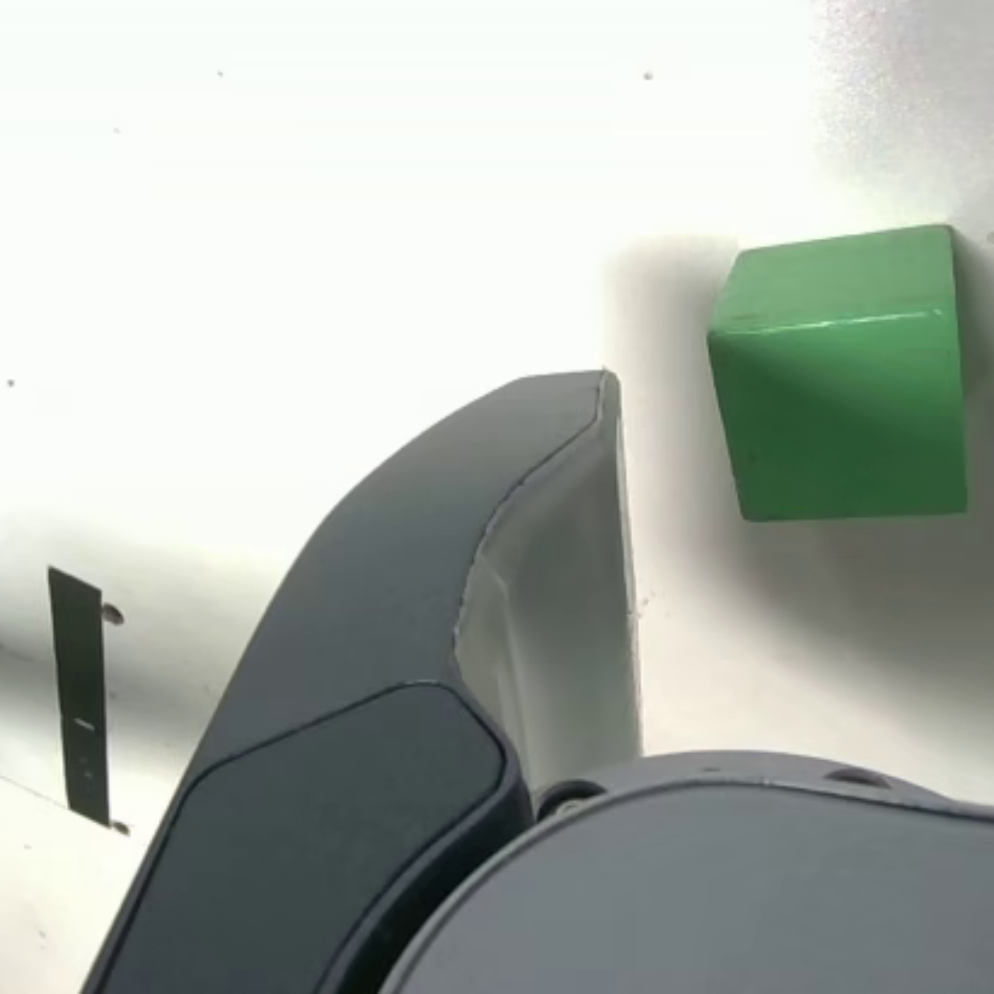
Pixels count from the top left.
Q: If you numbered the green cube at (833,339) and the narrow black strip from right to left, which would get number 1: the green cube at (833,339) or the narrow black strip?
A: the green cube
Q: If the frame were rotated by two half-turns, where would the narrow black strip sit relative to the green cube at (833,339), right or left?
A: left
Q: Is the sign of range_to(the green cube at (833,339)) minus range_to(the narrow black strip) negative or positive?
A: negative
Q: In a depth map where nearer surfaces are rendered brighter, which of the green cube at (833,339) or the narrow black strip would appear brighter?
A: the green cube
